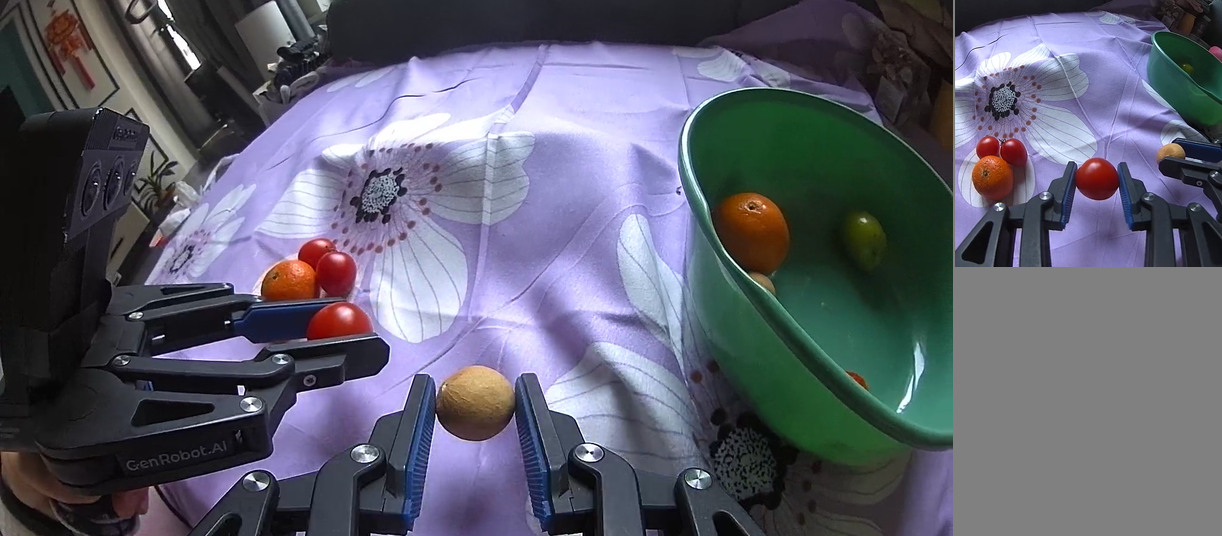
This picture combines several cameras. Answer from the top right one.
Question: To pick up the tomato near <1097, 178>, how wide is it across?
Answer: Around 3.1 centimeters

